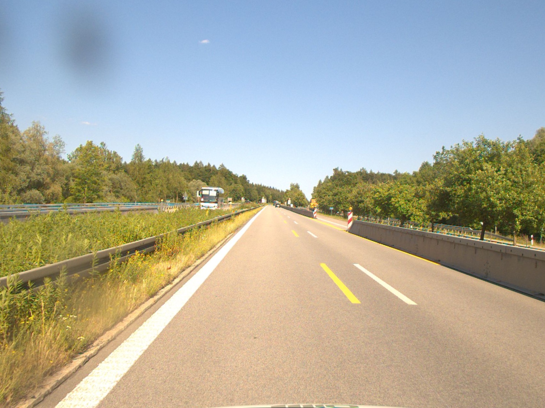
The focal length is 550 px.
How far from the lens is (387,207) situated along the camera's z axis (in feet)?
166

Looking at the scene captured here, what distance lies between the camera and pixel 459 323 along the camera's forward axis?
24.3ft

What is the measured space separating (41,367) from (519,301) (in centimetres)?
748

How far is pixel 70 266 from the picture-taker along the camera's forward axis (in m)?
6.67

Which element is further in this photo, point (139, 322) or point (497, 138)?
point (497, 138)

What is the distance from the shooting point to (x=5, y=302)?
4.88 m

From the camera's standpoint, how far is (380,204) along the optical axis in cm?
5231

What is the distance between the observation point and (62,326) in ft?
19.0

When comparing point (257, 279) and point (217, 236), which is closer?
point (257, 279)

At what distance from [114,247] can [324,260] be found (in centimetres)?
765

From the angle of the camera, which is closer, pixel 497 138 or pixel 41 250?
pixel 41 250

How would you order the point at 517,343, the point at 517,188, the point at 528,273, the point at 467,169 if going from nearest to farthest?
the point at 517,343, the point at 528,273, the point at 517,188, the point at 467,169

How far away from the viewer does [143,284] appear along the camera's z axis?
882 centimetres

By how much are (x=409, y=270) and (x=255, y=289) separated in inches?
195

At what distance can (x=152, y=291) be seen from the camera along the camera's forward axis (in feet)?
27.9

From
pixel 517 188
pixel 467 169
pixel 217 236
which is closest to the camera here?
pixel 217 236

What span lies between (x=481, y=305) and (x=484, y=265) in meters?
3.82

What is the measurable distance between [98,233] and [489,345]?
19.9 feet

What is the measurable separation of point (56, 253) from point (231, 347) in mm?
2531

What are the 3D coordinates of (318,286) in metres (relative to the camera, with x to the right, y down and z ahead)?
(0.89, 1.50, 10.56)

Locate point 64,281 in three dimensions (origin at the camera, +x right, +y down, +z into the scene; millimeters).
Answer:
(-2266, 806, 6053)

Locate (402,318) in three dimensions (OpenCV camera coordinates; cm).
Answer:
(181, 152, 762)

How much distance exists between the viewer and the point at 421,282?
445 inches
